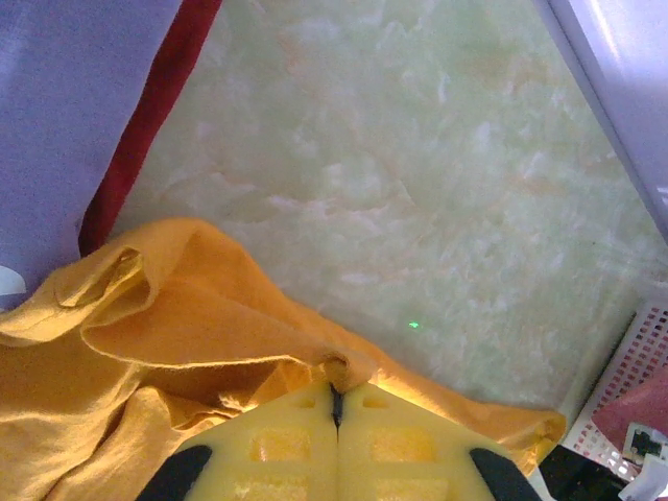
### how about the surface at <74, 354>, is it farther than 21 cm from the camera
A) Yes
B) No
B

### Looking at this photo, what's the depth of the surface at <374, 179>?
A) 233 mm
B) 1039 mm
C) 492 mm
A

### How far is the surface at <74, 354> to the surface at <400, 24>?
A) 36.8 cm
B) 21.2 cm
B

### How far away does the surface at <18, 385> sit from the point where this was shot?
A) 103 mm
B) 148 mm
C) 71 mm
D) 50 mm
B

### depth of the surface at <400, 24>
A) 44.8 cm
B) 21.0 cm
B

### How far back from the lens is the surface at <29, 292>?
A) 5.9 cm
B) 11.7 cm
B

